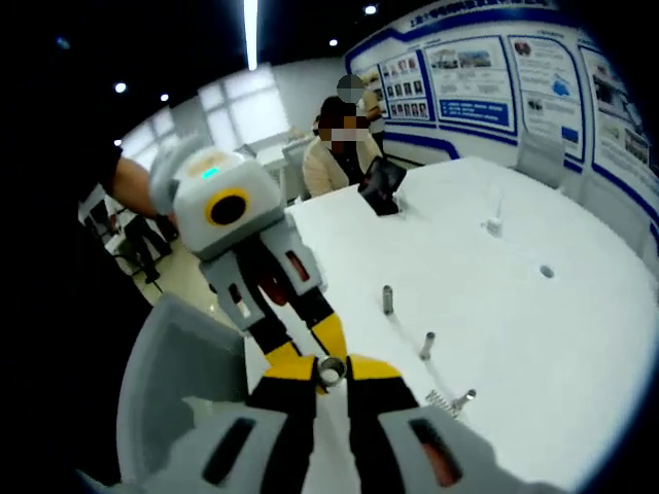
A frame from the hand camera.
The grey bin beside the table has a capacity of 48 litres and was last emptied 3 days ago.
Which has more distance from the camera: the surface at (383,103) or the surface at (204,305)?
The surface at (383,103)
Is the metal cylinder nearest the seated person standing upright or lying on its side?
Standing upright
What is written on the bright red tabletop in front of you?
The tabletop is white, not red, and no writing can be seen on it.
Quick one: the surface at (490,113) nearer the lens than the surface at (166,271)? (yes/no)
Yes
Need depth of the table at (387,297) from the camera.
0.30 m
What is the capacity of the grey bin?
48 litres
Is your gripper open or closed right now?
Closed on a small metal part
